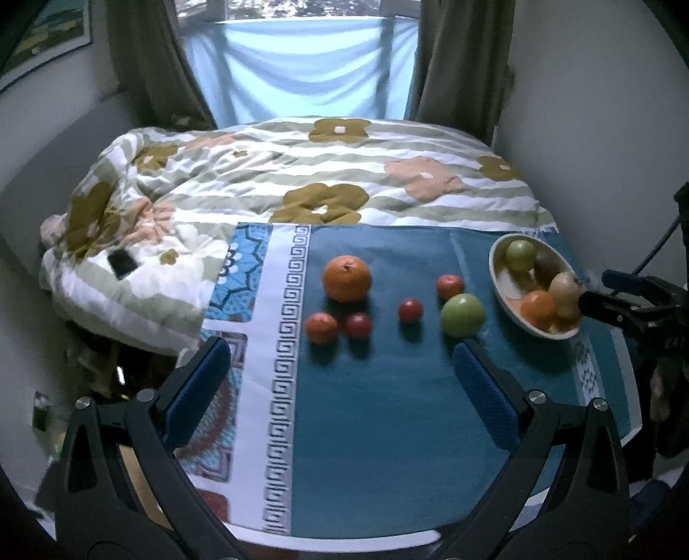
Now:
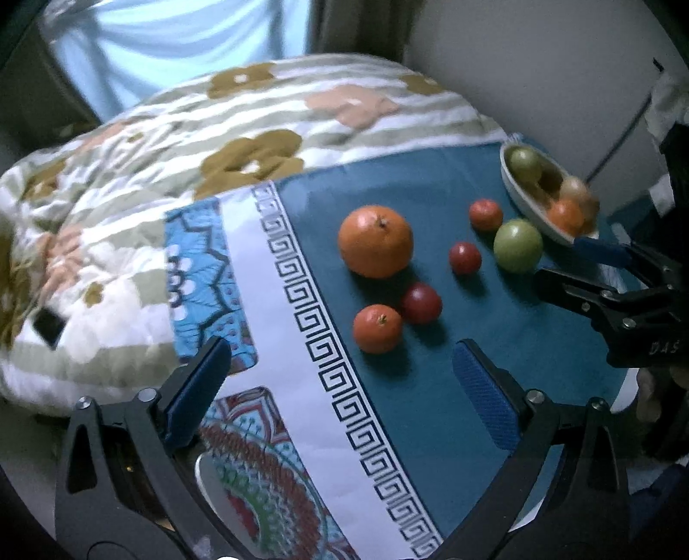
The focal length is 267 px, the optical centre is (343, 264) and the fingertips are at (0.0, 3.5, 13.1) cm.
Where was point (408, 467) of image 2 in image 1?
[297, 425]
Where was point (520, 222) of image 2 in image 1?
[469, 298]
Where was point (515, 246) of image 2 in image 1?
[451, 311]
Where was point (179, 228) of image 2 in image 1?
[242, 235]
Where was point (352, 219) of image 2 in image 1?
[335, 260]
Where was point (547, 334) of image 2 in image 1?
[455, 395]
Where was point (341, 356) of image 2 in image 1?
[296, 336]
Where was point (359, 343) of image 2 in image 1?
[306, 333]
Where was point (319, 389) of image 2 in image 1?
[273, 349]
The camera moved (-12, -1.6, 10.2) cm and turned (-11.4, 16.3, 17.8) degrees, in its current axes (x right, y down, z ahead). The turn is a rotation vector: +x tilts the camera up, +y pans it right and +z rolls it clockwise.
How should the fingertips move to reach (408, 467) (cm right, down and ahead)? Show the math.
Match in image 1: (297, 425)
Lens distortion: too large to triangulate
Depth by eye ≈ 15.0 cm
Right of the camera ≈ 4.9 cm
Down from the camera ≈ 15.1 cm
From the fingertips = (right, down, depth) − fingertips = (4.9, 15.1, 15.0) − (0.0, 3.5, 13.1) = (4.9, 11.6, 1.9) cm
Would the fingertips close on that exact spot? no
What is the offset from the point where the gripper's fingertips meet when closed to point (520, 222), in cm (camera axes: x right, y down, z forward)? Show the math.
Match in image 1: (469, 298)
Lens distortion: too large to triangulate
Depth by eye ≈ 21.7 cm
Right of the camera ≈ 17.4 cm
Down from the camera ≈ -4.1 cm
From the fingertips = (right, down, depth) − fingertips = (17.4, -4.1, 21.7) − (0.0, 3.5, 13.1) = (17.4, -7.6, 8.6) cm
Would the fingertips close on that exact spot? no
